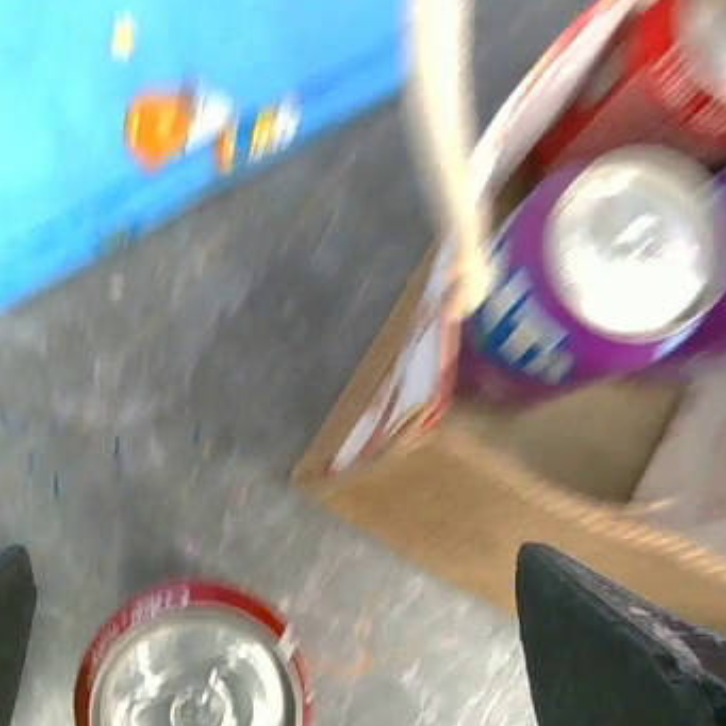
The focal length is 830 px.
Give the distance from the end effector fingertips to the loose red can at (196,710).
0.081 m
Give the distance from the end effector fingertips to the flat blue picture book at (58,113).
0.254 m
